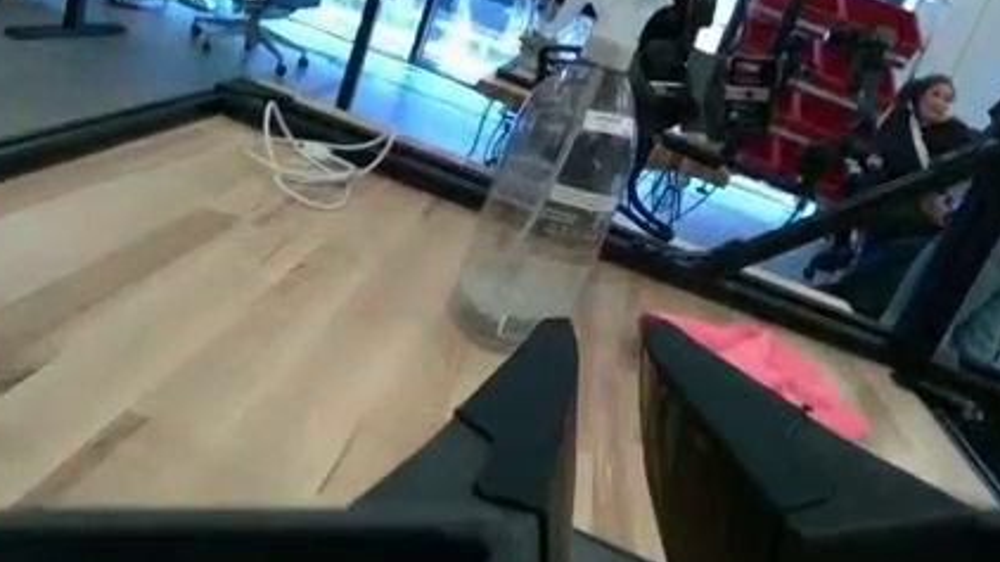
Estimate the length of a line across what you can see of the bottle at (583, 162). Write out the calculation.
Actual span ≈ 7.8 cm
Edge pixels: (511, 139), (626, 177)
Apparent span = √((626 − 511)² + (177 − 139)²) = 121 px
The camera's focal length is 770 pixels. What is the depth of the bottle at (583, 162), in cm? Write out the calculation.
Depth = focal length × actual span / apparent span = 770 × 7.8 / 121 = 49.6 cm
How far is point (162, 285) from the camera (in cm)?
43.6
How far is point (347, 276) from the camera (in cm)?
52.1
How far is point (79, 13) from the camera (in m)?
3.511
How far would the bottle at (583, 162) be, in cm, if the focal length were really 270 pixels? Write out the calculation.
Depth = focal length × actual span / apparent span = 270 × 7.8 / 121 = 17.4 cm
